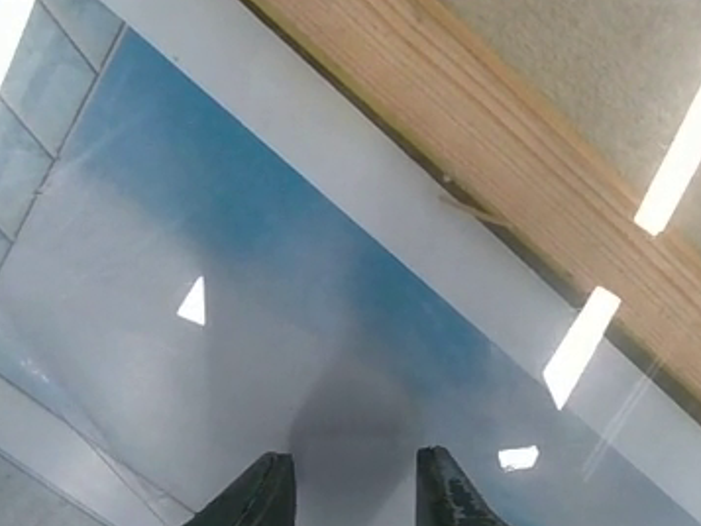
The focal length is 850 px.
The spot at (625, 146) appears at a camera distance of 153 mm.
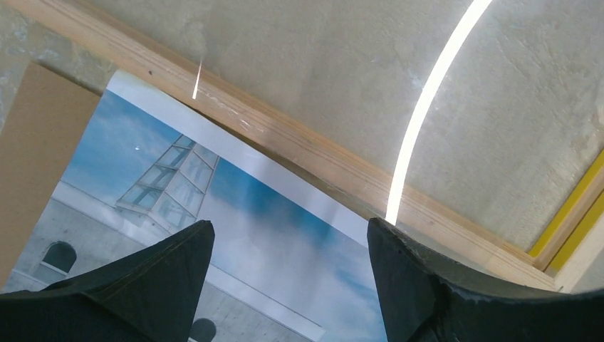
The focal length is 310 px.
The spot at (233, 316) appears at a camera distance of 194 mm.
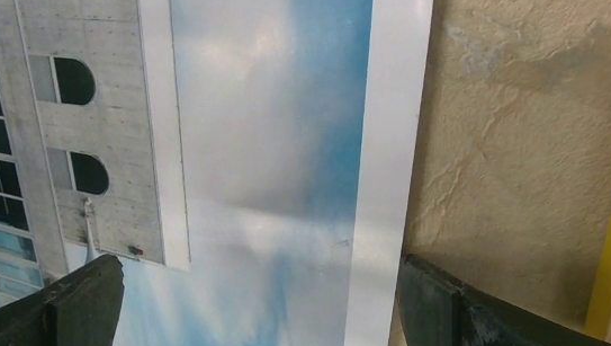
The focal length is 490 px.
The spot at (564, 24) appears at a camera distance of 115 mm.
